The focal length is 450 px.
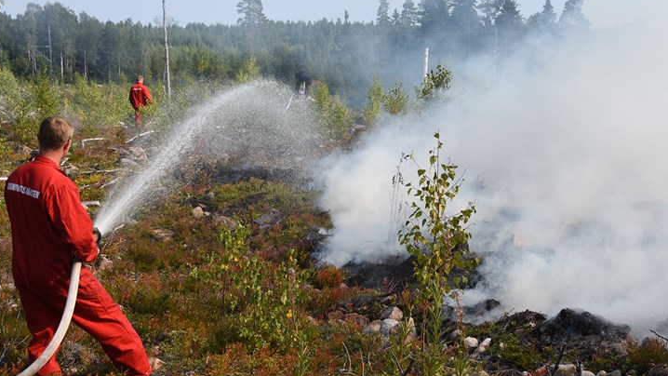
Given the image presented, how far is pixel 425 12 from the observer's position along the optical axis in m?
66.5

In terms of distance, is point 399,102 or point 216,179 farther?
point 399,102

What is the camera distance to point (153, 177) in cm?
1448

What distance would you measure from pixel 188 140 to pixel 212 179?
522cm

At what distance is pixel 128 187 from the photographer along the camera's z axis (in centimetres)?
1205

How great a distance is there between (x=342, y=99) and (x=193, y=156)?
4531cm

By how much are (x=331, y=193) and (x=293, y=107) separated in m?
16.5

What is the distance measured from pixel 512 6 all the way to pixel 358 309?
59365 millimetres

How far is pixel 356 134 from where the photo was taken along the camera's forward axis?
22.7 m

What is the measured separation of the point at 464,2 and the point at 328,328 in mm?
62722

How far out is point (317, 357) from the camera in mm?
4829

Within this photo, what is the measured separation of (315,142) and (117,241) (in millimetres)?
12855

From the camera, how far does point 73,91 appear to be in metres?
35.9

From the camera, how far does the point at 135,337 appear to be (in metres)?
3.74

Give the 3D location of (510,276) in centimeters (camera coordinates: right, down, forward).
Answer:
(304, 153, 772)

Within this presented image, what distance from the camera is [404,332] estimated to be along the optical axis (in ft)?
11.5

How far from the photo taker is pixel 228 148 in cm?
1824

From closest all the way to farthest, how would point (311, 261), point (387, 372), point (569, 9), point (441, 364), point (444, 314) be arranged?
point (441, 364) → point (387, 372) → point (444, 314) → point (311, 261) → point (569, 9)

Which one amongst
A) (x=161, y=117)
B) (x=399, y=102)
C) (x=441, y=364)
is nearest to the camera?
(x=441, y=364)

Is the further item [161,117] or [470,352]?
[161,117]

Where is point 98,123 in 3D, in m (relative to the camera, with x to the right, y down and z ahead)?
(-11.39, -3.12, 21.53)

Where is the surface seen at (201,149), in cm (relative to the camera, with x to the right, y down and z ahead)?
(-523, -152, 1762)

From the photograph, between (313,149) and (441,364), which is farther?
(313,149)
